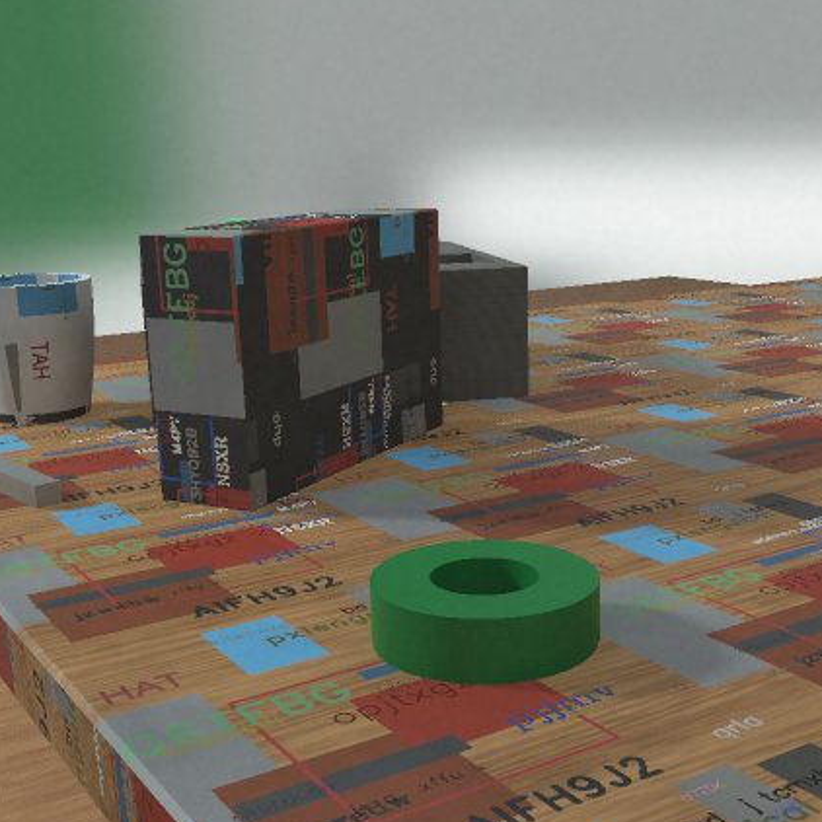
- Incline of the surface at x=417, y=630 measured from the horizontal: 90 deg
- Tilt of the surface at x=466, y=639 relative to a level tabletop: 90 deg
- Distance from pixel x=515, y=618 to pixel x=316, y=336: 22.6 centimeters
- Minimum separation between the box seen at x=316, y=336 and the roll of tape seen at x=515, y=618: 12.4 centimeters
